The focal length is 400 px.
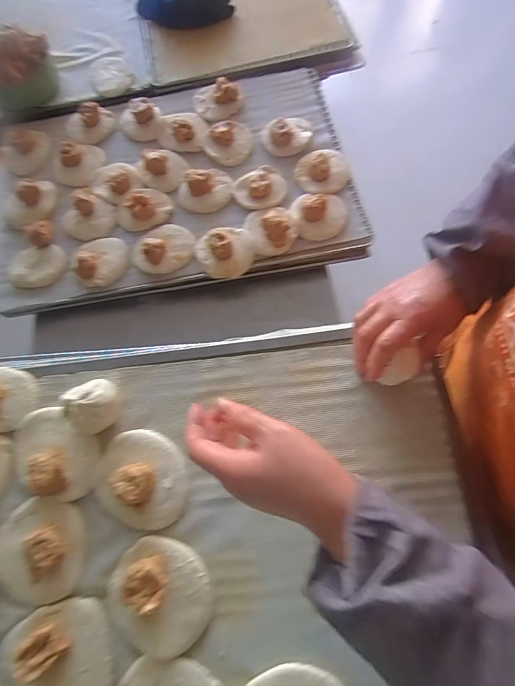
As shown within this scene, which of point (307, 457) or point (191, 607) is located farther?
point (191, 607)

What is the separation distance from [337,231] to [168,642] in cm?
53.5

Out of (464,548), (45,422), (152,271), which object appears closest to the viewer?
(464,548)

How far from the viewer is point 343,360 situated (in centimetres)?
47.7

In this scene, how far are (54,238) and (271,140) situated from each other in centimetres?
40.3

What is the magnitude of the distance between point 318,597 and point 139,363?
30.3cm

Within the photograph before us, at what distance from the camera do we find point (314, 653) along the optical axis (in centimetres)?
40.4

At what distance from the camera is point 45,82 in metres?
0.680

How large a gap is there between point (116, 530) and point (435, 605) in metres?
0.314

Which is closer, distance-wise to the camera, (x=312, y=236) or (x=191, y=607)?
(x=191, y=607)

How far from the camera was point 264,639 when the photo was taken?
0.408m

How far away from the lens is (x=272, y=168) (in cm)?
64.8

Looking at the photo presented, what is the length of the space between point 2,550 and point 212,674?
236mm

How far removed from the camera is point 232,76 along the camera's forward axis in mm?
713

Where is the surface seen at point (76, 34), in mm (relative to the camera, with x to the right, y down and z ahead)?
(-398, -679, 780)

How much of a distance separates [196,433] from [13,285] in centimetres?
45.2

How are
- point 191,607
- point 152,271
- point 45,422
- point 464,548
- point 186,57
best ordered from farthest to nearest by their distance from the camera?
point 186,57 > point 152,271 > point 45,422 > point 191,607 > point 464,548

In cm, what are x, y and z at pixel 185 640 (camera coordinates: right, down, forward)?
(-6.9, 27.2, 40.4)

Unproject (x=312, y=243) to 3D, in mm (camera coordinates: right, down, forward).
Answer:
(84, -158, 608)

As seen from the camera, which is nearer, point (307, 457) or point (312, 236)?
point (307, 457)

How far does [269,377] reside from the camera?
469mm

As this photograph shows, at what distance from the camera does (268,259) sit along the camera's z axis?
61.1cm

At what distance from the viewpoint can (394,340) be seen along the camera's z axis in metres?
0.409
